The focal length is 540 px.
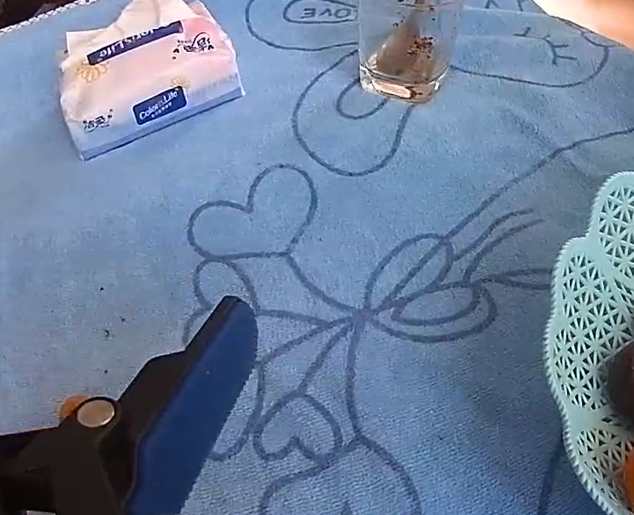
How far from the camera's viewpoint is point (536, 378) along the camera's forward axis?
0.214m

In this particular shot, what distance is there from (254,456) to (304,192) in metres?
0.149

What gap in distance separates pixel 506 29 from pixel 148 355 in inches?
13.81

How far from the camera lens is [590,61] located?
335 millimetres

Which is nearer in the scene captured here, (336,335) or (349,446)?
(349,446)

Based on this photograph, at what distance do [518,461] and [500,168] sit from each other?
6.68 inches

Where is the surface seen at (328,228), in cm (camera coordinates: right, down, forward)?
(0.6, -1.5, 28.3)

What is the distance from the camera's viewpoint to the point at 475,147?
12.00 inches

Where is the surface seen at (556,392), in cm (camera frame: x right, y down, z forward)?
(7.7, 4.8, 16.6)

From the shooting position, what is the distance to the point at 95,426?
79 mm

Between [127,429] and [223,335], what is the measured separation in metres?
0.031

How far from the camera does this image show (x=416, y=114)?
1.086 ft

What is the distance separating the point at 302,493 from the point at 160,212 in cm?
17.4

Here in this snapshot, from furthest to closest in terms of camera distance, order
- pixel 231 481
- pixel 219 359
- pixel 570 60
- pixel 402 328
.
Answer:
1. pixel 570 60
2. pixel 402 328
3. pixel 231 481
4. pixel 219 359

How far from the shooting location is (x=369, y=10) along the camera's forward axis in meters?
0.312

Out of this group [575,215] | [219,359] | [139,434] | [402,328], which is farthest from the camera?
[575,215]

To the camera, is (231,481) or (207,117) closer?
(231,481)

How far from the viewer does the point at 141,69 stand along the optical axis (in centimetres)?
32.9

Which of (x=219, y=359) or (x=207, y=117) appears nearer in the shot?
(x=219, y=359)

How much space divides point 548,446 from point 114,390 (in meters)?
0.188

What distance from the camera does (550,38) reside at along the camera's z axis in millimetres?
361

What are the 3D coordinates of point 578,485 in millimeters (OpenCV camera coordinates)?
(93, 93, 180)

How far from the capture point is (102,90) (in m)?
0.322
